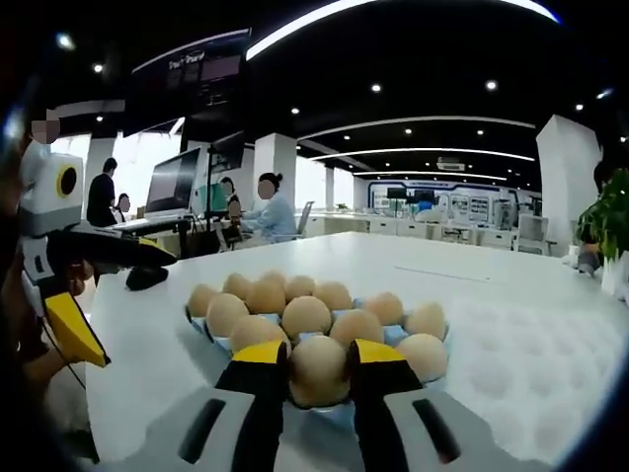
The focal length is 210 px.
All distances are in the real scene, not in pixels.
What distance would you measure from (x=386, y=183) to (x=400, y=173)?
1.853ft

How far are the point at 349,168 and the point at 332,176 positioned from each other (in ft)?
1.846

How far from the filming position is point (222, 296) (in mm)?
170

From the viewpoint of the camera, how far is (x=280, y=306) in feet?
0.626

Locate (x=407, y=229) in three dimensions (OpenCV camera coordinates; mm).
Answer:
(1215, -92, 2548)

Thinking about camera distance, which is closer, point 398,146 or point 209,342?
point 209,342

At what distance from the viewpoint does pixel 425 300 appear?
282 millimetres

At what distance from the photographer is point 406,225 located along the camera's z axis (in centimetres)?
256.6

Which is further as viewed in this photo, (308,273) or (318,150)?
(318,150)

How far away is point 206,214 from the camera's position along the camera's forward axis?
168.3cm

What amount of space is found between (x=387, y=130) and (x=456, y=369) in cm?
515.0

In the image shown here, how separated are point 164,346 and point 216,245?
2.074 meters

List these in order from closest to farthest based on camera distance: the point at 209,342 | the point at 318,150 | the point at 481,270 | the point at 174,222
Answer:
the point at 209,342 < the point at 481,270 < the point at 174,222 < the point at 318,150

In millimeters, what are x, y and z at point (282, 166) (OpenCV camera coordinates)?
(-718, -1583, 4520)

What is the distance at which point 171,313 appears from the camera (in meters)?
0.218

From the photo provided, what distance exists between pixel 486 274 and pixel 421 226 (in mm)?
2269

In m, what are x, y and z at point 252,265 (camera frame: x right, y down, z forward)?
(-0.150, 0.069, 0.483)

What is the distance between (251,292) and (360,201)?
238.73 inches

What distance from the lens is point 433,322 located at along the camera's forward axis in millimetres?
144

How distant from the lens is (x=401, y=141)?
4.700m

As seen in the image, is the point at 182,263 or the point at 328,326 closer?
the point at 328,326

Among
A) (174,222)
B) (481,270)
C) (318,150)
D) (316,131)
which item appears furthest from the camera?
(318,150)

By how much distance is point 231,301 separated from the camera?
0.165 meters
